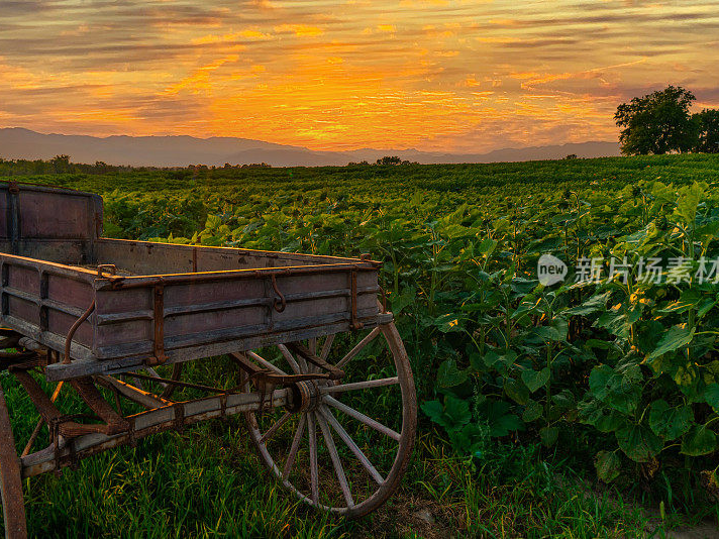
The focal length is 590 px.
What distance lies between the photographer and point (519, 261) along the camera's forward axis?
572 cm

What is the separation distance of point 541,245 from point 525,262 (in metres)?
0.27

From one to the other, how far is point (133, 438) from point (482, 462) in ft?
7.83

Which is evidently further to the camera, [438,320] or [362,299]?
[438,320]

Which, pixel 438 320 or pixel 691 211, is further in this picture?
pixel 438 320

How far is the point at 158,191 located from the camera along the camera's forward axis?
107ft

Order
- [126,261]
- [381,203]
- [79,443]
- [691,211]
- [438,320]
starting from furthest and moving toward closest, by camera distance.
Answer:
1. [381,203]
2. [126,261]
3. [438,320]
4. [691,211]
5. [79,443]

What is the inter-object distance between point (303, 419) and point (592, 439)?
7.08 ft

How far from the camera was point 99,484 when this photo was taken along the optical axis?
3930mm

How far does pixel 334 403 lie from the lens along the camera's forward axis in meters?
4.06

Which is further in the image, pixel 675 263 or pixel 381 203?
pixel 381 203

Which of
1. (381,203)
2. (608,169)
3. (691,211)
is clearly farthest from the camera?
(608,169)

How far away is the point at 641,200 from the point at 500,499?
3.15 metres

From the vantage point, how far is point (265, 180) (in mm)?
50754

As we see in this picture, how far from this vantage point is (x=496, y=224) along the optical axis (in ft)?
16.8

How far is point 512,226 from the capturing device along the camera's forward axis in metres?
6.29

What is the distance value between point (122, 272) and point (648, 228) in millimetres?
4221

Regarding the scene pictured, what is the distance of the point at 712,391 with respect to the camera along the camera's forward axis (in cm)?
332

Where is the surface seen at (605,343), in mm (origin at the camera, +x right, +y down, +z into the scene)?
(1636, 494, 3935)

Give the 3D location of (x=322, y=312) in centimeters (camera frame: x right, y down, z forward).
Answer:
(-20, 23, 322)

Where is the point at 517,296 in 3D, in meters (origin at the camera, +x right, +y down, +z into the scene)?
(1.17, 0.20, 4.39)

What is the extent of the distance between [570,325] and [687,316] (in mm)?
1439

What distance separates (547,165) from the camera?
5140 centimetres
